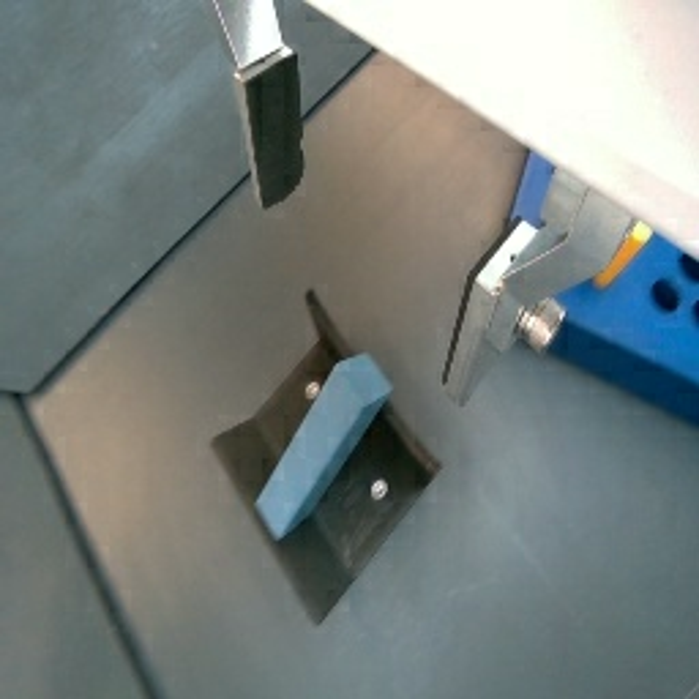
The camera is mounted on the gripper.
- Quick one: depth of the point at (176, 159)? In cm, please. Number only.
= 36.8
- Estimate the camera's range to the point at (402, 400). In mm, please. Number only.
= 335
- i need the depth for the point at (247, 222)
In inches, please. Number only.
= 15.2
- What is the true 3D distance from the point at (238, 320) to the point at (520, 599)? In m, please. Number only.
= 0.268
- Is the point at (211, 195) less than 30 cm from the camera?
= No
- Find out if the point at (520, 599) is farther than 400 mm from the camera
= No
